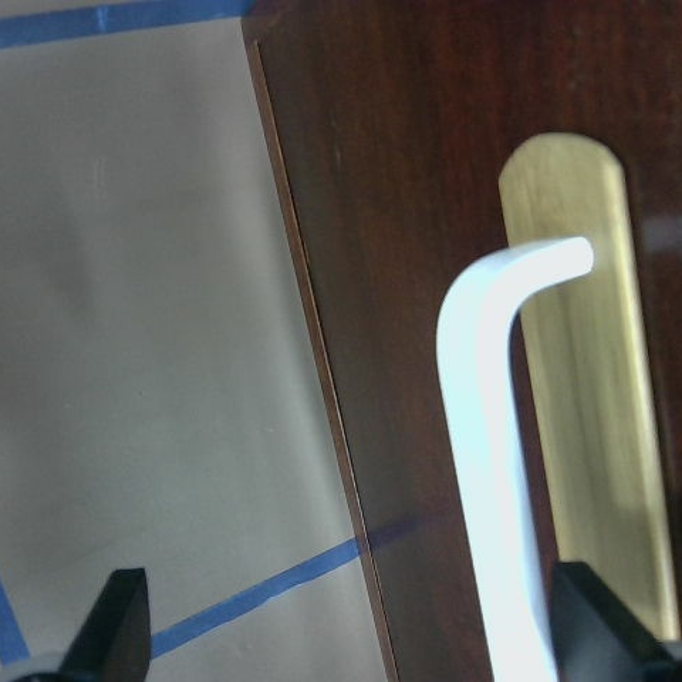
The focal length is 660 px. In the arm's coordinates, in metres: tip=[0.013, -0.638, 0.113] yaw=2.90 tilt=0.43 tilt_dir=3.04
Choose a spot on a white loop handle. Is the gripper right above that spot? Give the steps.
White loop handle: at (489, 471)
Where the gripper would land: (202, 469)
Gap right in the image ≈ 0.010 m
Gap up in the image ≈ 0.034 m
Image right, in the arm's axes = (cos(yaw), sin(yaw)) = (cos(2.90), sin(2.90)) = (-0.971, 0.239)
Image up, in the arm's axes = (-sin(yaw), cos(yaw)) = (-0.239, -0.971)
Move = gap right × image right + gap up × image up = 0.010 × (-0.971, 0.239) + 0.034 × (-0.239, -0.971) = (-0.018, -0.031) m
New position = tip + move = (0.013, -0.638) + (-0.018, -0.031) = (-0.005, -0.669) m
Length of the move = √((-0.018)² + (-0.031)²) = 0.036 m
Lined up (within 0.02 m)? 0.036 ≥ 0.02, so no
